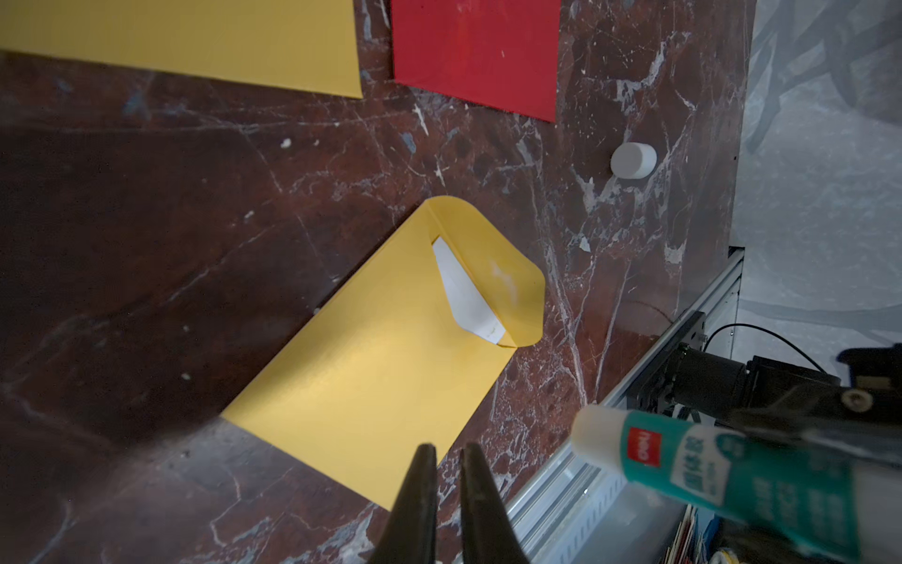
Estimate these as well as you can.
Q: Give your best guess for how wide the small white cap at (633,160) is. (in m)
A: I'd say 0.031 metres.
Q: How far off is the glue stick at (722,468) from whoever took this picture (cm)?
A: Somewhere near 8.8 centimetres.
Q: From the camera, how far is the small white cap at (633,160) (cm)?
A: Somewhere near 22.8 centimetres.
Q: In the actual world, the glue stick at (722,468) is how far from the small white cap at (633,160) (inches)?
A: Estimated: 7.9 inches.
